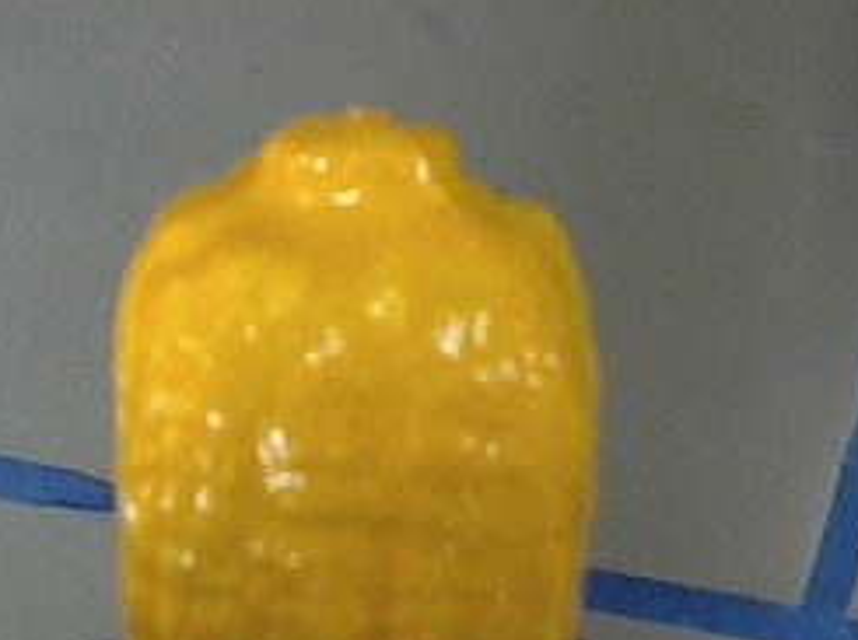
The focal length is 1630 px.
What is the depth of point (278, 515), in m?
0.136
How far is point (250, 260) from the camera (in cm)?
14.2
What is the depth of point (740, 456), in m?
0.339
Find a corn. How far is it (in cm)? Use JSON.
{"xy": [351, 333], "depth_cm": 13.7}
